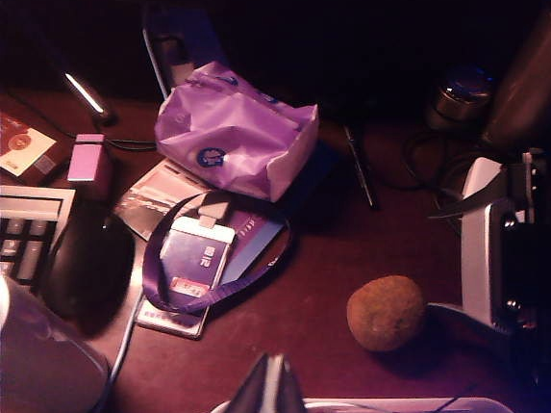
**how far to the pen from the fingertips
Measure in centimetres. No need to be exact. Write numbers in words.**
forty-one centimetres

**lateral offset of the kiwi from the gripper fingers, in centimetres? No need to be exact. Write numbers in words.**
six centimetres right

**Gripper needs to go left or right to reach the mouse?**
left

**Measure the sideways offset of the lanyard badge from the jaws. Measure in centimetres. No need to be exact. Write numbers in words.**
eleven centimetres left

**How far is the purple plastic bag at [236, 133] beyond where the jaws currently end, along the gripper axis, in centimetres? No need to be exact. Write numbers in words.**
thirty-one centimetres

**Is the gripper pointing at the purple plastic bag tightly enough, meaning within 4.4 centimetres?**
no

**The lanyard badge: how far in front of the fingers, along the direction the hand points, in centimetres? No need to be exact. Write numbers in words.**
twenty-six centimetres

